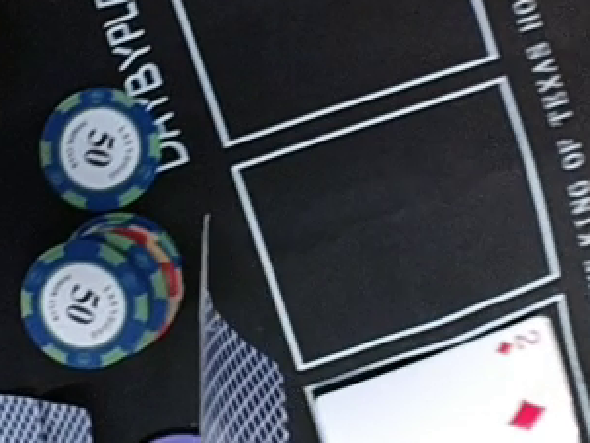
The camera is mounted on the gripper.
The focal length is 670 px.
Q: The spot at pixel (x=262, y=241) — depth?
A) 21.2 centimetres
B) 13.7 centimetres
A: A)
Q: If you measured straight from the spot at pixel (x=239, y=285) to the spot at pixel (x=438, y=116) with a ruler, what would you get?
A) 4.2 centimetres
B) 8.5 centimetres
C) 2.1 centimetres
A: B)
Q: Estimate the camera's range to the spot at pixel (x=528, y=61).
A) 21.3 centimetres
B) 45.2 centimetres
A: A)
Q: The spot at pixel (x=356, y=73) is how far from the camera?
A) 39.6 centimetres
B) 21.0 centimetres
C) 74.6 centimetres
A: B)
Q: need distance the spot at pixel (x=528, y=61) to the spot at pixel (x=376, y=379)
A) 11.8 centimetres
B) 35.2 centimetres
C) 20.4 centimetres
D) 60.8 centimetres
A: A)
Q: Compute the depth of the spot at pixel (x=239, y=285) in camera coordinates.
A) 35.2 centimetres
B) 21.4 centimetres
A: B)
